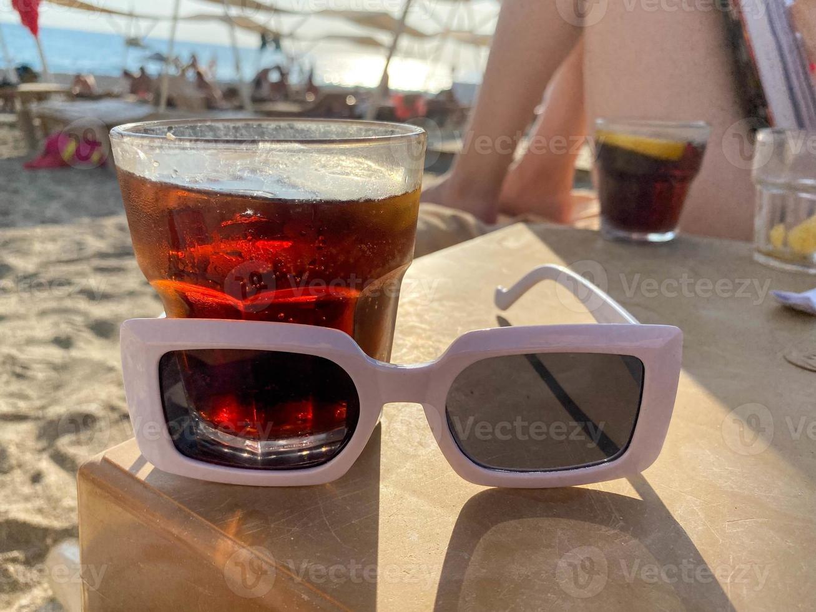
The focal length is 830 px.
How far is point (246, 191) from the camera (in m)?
0.217
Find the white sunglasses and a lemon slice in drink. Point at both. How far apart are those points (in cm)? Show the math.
White sunglasses: pixel (459, 396), depth: about 23.3 cm
Lemon slice in drink: pixel (643, 144), depth: about 48.6 cm
Difference in the image plane: about 17.2 cm
Depth difference = 48.6 - 23.3 = 25.3 cm
Total distance = sqrt(difference in the image plane^2 + depth difference^2) = sqrt(17.2^2 + 25.3^2) = 30.6 cm
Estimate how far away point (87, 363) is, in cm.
64.5
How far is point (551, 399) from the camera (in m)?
0.257
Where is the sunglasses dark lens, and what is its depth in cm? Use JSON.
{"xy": [257, 407], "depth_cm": 22.8}
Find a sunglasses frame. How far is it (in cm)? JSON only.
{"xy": [411, 383], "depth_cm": 22.6}
